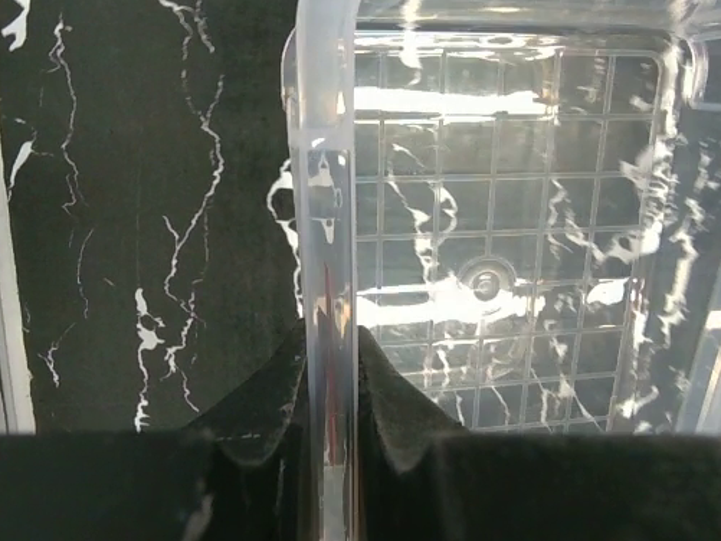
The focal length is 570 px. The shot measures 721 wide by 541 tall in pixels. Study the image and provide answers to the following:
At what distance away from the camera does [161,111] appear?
0.671 ft

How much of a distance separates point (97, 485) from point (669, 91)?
24.6 cm

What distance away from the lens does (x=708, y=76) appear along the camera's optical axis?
0.721 feet

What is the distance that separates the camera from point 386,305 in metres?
0.233

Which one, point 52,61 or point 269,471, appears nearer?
point 269,471

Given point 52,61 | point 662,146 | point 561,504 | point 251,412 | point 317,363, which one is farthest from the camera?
point 662,146

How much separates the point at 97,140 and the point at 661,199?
0.735 ft

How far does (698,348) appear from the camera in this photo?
25.7 cm

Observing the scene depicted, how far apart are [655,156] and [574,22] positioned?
6.4 centimetres

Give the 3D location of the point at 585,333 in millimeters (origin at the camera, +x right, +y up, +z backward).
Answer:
(97, -27, -248)

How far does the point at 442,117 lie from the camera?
0.213 meters

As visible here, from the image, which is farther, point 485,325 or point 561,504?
point 485,325

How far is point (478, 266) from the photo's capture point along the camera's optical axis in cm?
23.3

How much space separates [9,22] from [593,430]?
0.291m

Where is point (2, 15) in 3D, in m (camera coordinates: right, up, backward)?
(-0.125, 0.089, -0.189)

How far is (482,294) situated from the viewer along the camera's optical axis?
0.237m

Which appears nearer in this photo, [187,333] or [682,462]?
[682,462]

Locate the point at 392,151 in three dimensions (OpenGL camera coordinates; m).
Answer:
(0.012, 0.045, -0.214)

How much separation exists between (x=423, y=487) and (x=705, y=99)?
24.5 cm

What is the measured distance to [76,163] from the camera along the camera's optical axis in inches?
8.14

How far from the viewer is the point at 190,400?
240 mm

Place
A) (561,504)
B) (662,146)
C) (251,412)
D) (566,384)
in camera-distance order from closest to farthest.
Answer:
(561,504) < (251,412) < (662,146) < (566,384)

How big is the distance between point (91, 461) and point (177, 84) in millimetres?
194
